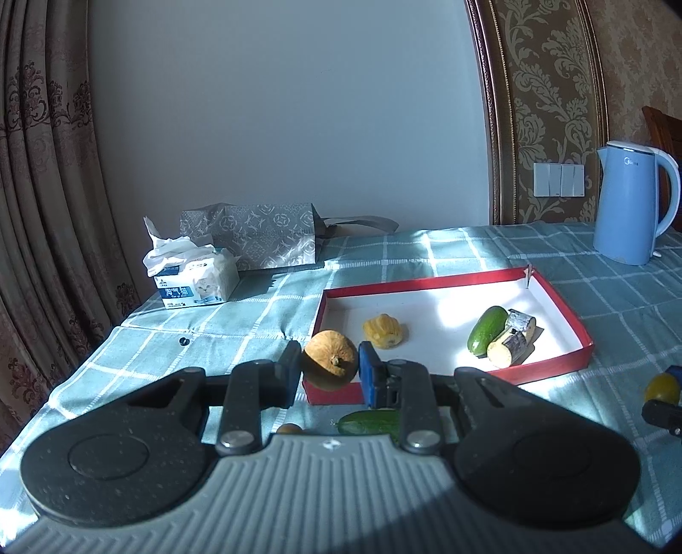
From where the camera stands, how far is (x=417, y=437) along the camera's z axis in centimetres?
6.1

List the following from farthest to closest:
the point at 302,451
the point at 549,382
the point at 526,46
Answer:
the point at 526,46 → the point at 549,382 → the point at 302,451

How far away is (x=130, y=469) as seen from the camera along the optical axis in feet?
0.144

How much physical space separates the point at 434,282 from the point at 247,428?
15.88 inches

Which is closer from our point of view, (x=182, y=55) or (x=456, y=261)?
(x=456, y=261)

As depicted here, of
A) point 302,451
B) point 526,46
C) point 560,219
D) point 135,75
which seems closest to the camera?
point 302,451

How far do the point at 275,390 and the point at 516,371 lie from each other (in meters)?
0.258

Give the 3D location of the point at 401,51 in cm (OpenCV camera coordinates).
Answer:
(18.1, -55.7, 65.6)

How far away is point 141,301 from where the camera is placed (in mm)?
1134

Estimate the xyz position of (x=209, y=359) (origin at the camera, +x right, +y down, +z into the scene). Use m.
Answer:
(-0.160, 0.118, 0.387)

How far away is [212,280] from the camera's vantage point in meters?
0.501

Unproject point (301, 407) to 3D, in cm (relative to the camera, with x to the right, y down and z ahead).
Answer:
(-3.0, 13.8, 29.8)

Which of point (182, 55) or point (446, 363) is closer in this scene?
point (446, 363)

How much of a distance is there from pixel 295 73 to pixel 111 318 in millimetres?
965

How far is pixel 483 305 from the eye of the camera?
0.393 m

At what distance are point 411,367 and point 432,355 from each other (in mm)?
264

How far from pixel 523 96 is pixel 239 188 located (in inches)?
32.14

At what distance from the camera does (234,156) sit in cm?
84.6

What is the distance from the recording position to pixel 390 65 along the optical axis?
679 mm

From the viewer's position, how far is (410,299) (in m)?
0.429

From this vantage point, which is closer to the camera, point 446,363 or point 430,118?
point 446,363

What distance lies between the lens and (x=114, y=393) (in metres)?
0.327

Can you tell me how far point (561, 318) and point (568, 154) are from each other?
581 millimetres
